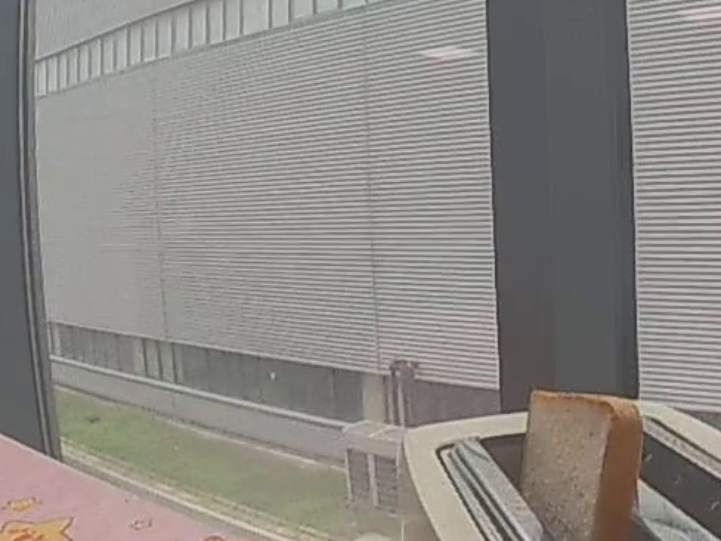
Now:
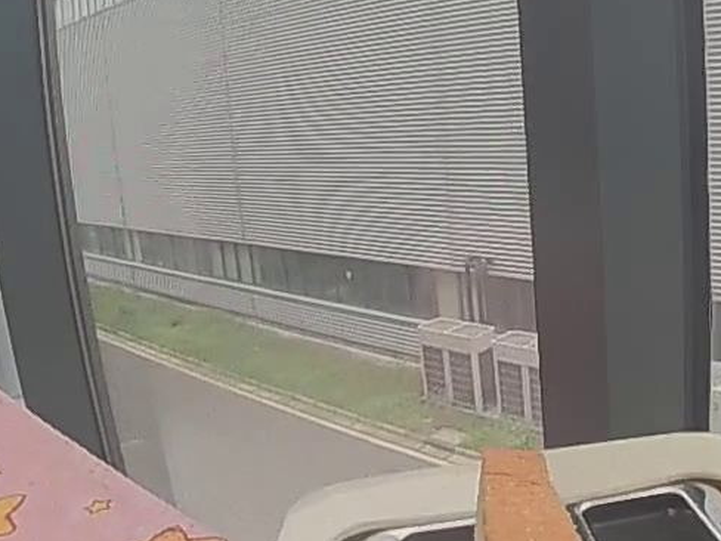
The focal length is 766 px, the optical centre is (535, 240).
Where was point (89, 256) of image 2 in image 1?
[56, 337]
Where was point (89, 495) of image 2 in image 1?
[131, 517]
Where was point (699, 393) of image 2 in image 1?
hidden
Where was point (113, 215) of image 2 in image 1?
[85, 298]
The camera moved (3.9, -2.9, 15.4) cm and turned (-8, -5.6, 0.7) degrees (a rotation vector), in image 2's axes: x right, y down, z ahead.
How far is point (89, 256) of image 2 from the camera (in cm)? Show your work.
Same point in image 1: (56, 337)
Lens distortion: too large to triangulate
Depth by eye ≈ 150.2 cm
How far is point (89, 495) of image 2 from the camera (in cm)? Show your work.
Same point in image 1: (131, 517)
Lens distortion: too large to triangulate
Depth by eye ≈ 47.4 cm
